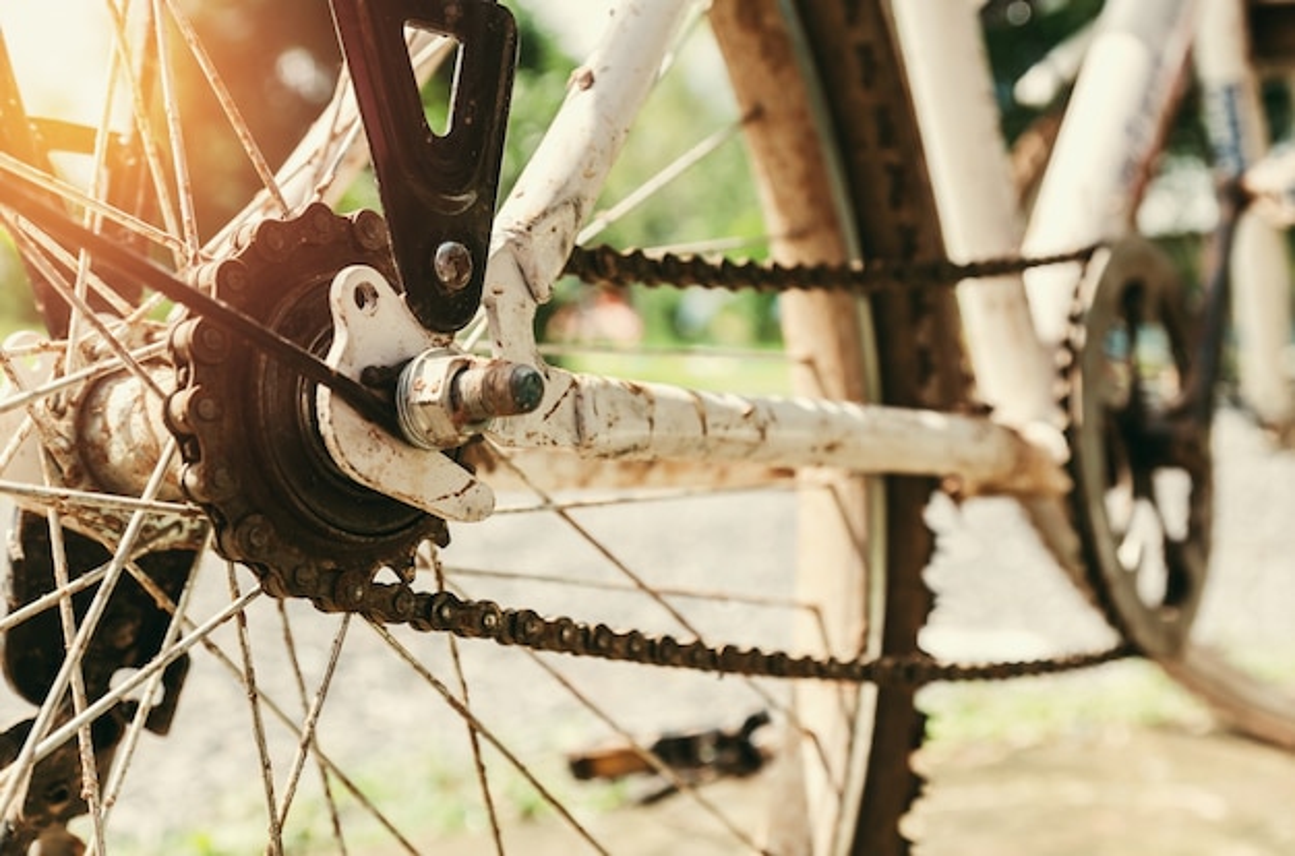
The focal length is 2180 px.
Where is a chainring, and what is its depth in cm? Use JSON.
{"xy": [1138, 449], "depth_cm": 95.8}
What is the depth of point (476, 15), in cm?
60.3
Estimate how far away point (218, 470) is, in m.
0.569
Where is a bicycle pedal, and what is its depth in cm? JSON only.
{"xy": [679, 755], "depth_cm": 110.7}
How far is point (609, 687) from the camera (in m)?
1.319
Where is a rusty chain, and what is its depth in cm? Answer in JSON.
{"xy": [507, 623], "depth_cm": 64.1}
